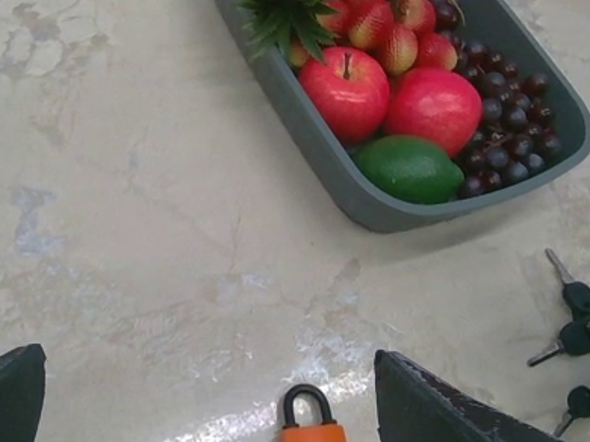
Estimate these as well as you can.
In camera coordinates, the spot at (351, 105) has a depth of 46.1 centimeters.
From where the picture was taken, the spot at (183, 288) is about 41.4 centimeters away.
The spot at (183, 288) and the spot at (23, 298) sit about 10.9 centimeters from each other.
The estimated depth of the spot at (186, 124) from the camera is 48.7 centimeters.
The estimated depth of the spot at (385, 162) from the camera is 44.8 centimeters.
